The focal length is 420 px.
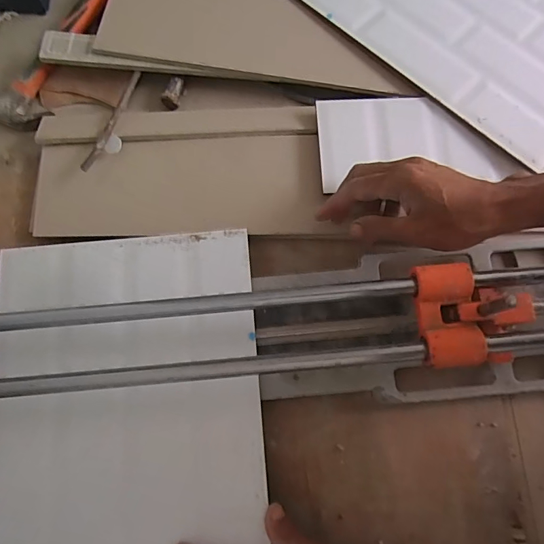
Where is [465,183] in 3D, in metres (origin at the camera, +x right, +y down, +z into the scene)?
(0.164, -0.075, 0.360)

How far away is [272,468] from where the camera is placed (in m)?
0.402

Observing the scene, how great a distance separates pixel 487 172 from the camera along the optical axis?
44.8 centimetres

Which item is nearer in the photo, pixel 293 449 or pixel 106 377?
pixel 106 377

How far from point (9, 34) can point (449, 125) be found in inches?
21.85

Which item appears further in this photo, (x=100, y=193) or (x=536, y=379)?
(x=100, y=193)

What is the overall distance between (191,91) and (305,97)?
0.136 m

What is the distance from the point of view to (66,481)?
1.278 ft

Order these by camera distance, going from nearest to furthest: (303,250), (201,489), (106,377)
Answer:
(106,377) → (201,489) → (303,250)

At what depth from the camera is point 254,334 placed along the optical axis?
40.6cm

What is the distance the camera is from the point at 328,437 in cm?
41.2

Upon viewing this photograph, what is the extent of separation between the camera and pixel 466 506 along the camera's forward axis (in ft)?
1.293

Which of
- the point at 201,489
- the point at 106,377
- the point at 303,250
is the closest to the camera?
the point at 106,377

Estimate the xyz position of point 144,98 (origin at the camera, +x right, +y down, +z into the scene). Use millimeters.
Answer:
(-151, -206, 506)

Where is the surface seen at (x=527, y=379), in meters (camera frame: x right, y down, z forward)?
(0.246, 0.104, 0.407)

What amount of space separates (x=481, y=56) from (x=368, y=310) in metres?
0.322

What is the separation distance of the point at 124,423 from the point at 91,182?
256mm

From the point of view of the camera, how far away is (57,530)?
379 millimetres

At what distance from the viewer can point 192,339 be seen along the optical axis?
0.407 m

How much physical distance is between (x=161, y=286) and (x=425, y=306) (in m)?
0.245

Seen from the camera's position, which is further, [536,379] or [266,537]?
[536,379]

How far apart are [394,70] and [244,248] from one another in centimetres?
26.7

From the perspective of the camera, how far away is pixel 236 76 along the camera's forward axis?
49.0 cm
